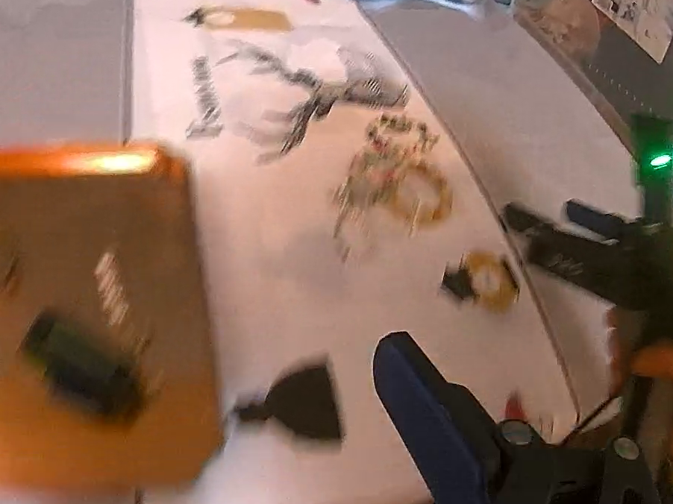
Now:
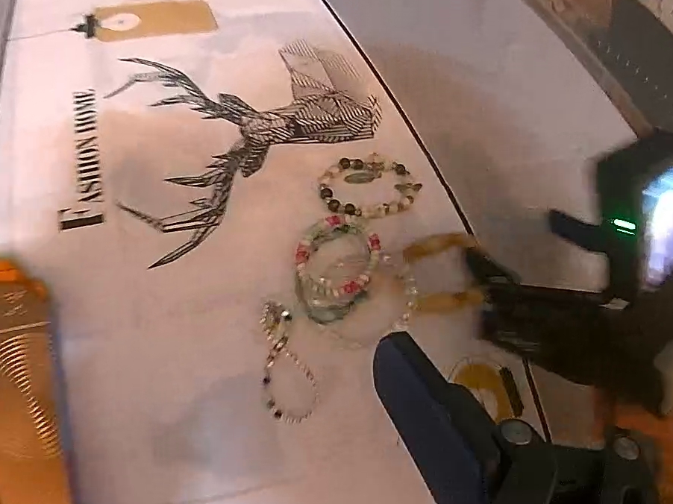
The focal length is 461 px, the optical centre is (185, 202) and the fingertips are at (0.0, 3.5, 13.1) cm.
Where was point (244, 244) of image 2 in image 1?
[318, 155]
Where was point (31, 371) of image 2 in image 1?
[171, 216]
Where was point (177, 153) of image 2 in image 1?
[271, 100]
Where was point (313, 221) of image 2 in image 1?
[364, 149]
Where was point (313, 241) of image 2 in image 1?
[364, 160]
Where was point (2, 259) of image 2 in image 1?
[148, 144]
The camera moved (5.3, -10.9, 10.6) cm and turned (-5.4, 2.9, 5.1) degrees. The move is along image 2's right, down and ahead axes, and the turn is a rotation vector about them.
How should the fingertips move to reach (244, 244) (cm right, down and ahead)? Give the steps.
Match in image 1: (318, 155)
Lens distortion: small
With the camera's turn undone = (318, 155) rotated by (5.4, -2.9, -5.1) degrees = (288, 101)
Parallax in y = 101 − 244 = -143 px
Pixels from centre = 101 − 202 = -101 px
Depth = (focal length × move down − pixels from centre × move ahead) ÷ parallax = (461 × (-10.9) − (-101) × 10.6) ÷ (-143) = (-5024.9 − (-1070.6)) ÷ (-143) = -3954.3 ÷ (-143) = 27.7 cm
Right of the camera = (x − centre x) × depth ÷ focal length = (244 − 185) × 27.7 ÷ 461 = 3.5 cm
Down from the camera = (y − centre y) × depth ÷ focal length = (244 − 202) × 27.7 ÷ 461 = 2.5 cm
From the fingertips = (right, down, depth) − fingertips = (3.5, 2.5, 27.7) − (0.0, 3.5, 13.1) = (3.5, -1.0, 14.6) cm
If I closed now, would that point be between the fingertips? no
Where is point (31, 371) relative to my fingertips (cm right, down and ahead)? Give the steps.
Match in image 1: (171, 216)
Lens distortion: too large to triangulate
Depth ≈ 22.2 cm
Right of the camera ≈ -8.1 cm
Down from the camera ≈ 8.9 cm
From the fingertips = (right, down, depth) − fingertips = (-8.1, 8.9, 22.2) − (0.0, 3.5, 13.1) = (-8.1, 5.4, 9.1) cm
If I closed now, would that point be between the fingertips? no
